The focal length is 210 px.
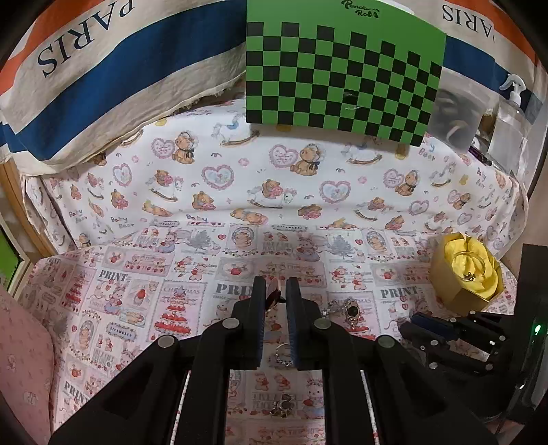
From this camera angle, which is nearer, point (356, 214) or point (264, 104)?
point (264, 104)

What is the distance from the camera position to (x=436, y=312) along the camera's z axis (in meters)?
0.177

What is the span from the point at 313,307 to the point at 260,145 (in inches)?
6.45

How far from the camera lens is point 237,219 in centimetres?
27.6

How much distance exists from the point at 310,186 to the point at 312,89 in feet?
0.366

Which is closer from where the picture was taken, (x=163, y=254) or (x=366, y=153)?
(x=366, y=153)

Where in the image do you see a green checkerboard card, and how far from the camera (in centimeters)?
(343, 79), 13.0 centimeters

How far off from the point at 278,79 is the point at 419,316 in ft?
0.840

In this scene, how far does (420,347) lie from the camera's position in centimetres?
13.2

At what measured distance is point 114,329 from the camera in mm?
156

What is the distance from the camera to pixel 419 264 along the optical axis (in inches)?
9.15

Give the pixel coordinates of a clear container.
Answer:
[452, 120]

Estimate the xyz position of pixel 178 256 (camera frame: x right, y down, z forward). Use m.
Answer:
(-0.112, 0.033, 0.232)

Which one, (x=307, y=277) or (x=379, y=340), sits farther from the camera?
(x=307, y=277)

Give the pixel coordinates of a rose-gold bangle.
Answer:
(272, 296)

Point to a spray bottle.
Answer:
(510, 120)

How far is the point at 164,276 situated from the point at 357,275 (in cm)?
21.8

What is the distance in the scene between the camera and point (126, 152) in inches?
7.67

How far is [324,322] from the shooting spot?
0.246 ft

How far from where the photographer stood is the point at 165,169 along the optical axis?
0.710 ft

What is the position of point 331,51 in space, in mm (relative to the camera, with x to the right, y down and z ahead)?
(45, -135, 114)
